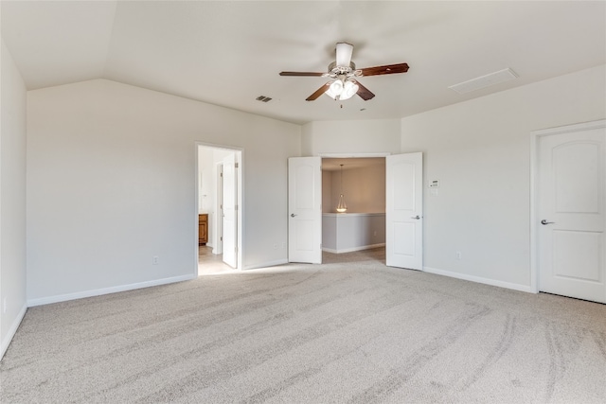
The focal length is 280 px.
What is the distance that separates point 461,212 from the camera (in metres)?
4.39

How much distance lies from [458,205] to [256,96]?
3527 mm

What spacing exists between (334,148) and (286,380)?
4183mm

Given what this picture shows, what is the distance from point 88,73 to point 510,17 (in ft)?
14.2

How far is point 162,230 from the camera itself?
405 centimetres

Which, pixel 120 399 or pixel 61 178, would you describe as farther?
pixel 61 178

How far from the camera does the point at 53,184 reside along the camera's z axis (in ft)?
10.8

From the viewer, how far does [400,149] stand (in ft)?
17.0

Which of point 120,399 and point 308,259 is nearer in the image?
point 120,399

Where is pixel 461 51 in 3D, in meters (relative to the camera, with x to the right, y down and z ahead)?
(1.61, -1.53, 2.87)

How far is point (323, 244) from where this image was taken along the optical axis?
271 inches

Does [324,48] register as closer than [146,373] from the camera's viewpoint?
No

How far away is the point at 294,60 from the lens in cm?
301

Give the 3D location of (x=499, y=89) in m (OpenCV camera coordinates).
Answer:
(2.66, -1.53, 3.82)

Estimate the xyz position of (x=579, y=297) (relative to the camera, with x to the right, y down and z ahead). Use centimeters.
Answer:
(337, 117, 345)

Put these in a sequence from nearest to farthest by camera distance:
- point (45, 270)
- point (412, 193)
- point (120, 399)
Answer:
point (120, 399) < point (45, 270) < point (412, 193)

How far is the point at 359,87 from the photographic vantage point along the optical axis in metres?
2.82

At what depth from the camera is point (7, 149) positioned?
2.38m

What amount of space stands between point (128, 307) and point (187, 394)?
6.10ft

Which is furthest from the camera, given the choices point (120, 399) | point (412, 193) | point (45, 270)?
point (412, 193)

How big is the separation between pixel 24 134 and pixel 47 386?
2.65 meters

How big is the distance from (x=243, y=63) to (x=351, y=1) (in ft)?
4.67

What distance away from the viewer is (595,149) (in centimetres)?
334
